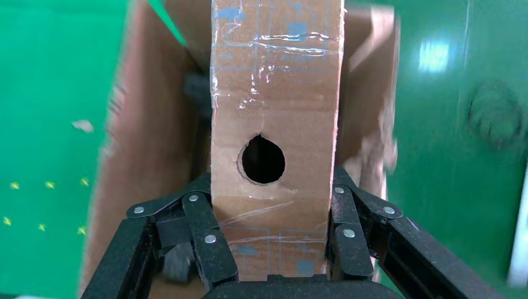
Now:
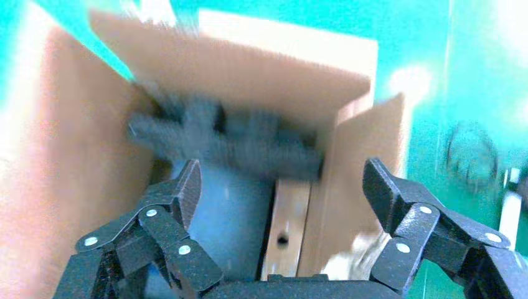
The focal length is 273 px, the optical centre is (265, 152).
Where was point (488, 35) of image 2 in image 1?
out of view
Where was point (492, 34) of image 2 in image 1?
out of view
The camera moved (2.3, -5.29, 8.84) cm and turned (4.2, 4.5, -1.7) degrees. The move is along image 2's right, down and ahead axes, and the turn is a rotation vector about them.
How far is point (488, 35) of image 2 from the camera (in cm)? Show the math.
In image 1: out of view, so can't triangulate
Estimated depth ~ 49.5 cm
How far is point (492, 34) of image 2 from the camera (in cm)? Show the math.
In image 1: out of view, so can't triangulate
Estimated depth ~ 49.5 cm
